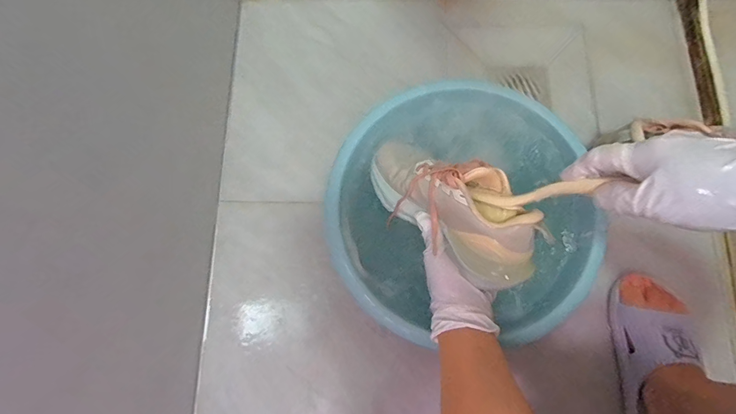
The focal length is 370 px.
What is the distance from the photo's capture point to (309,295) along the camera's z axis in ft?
1.83

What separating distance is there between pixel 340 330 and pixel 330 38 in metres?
0.48

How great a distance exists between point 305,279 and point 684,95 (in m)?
0.69

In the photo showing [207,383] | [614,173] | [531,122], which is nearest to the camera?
[614,173]

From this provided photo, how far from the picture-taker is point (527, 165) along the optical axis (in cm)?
50.1

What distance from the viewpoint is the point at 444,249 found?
429 millimetres

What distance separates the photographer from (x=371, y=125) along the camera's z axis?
0.50 metres

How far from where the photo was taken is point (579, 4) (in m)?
0.64

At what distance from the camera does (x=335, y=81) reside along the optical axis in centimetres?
63.2

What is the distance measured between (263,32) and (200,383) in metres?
0.57

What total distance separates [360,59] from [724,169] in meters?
0.52

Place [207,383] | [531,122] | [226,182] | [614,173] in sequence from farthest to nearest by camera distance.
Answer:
1. [226,182]
2. [207,383]
3. [531,122]
4. [614,173]

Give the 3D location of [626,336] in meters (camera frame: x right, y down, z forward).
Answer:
(0.354, 0.178, 0.504)

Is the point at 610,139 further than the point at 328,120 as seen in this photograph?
No

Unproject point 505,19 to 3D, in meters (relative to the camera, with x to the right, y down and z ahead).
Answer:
(0.238, -0.323, 0.636)

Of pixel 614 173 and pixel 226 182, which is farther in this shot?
pixel 226 182

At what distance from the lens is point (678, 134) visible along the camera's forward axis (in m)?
0.27

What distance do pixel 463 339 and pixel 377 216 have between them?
19.0cm

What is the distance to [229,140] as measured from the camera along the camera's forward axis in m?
0.61

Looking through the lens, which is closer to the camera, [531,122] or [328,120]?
[531,122]

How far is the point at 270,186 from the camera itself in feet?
1.95

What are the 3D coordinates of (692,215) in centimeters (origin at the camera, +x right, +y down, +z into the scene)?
(21.9, 0.6, 24.9)

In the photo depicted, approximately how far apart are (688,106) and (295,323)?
728 millimetres
